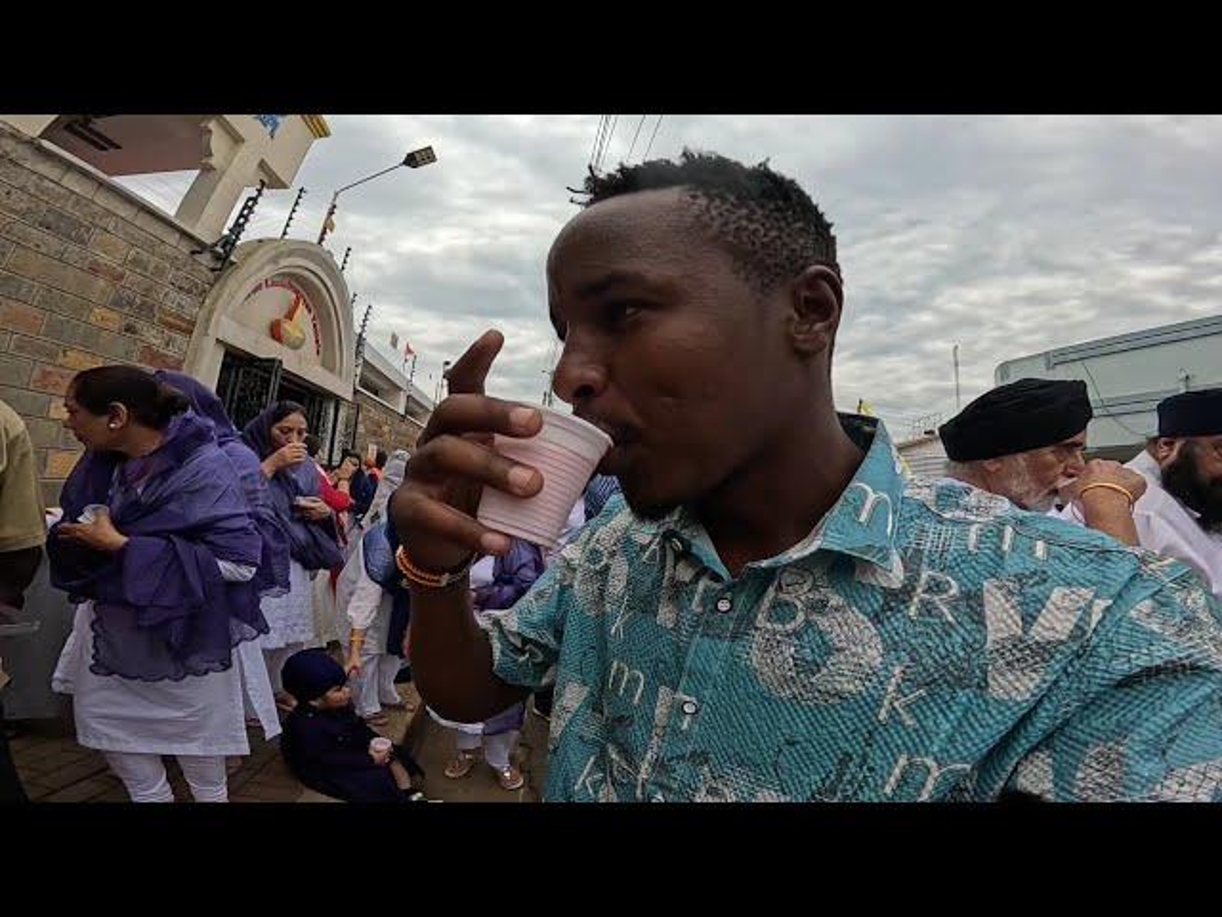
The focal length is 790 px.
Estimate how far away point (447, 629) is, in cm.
103.2
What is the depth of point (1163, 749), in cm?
74.3
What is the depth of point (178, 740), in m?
2.265
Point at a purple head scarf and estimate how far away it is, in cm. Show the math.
Location: (163, 556)
Opposite edges: (163, 679), (170, 421)
Size in pixels = √((170 - 163)² + (679 - 421)²) = 258 px
True size ≈ 72.4 cm
Depth = focal length · true size / size in pixels = 790 · 72.4 / 258 = 221.7 cm
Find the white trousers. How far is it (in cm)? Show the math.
Location: (157, 782)
Opposite edges: (111, 768), (228, 782)
Size in pixels = √((228 - 111)² + (782 - 768)²) = 118 px
True size ≈ 34.4 cm
Depth = focal length · true size / size in pixels = 790 · 34.4 / 118 = 230.3 cm
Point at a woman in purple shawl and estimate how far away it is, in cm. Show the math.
Location: (155, 585)
Opposite edges: (132, 367), (170, 799)
Size in pixels = √((170 - 132)² + (799 - 367)²) = 434 px
True size ≈ 123.4 cm
Depth = focal length · true size / size in pixels = 790 · 123.4 / 434 = 224.6 cm
